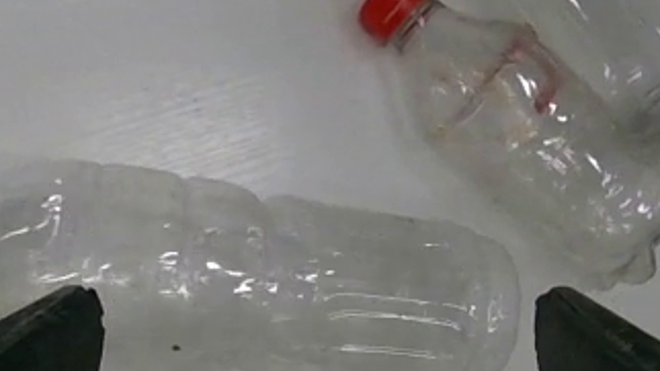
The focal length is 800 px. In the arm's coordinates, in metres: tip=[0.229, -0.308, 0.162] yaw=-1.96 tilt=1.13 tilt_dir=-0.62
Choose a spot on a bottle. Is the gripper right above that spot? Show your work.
Bottle: pixel (214, 275)
Going straight down, the gripper lands at: (164, 328)
Offset right in the image ~ 0.015 m
Offset up in the image ~ 0.018 m
Image right, in the arm's axes = (cos(yaw), sin(yaw)) = (cos(-1.96), sin(-1.96)) = (-0.379, -0.925)
Image up, in the arm's axes = (-sin(yaw), cos(yaw)) = (0.925, -0.379)
Move = offset right * image right + offset up * image up = 0.015 * (-0.379, -0.925) + 0.018 * (0.925, -0.379) = (0.011, -0.021) m
Target = tip + move = (0.229, -0.308) + (0.011, -0.021) = (0.240, -0.329) m
Distance to move = sqrt(0.011**2 + (-0.021)**2) = 0.024 m
Lined up (within 0.02 m)? 0.024 >= 0.02, so no
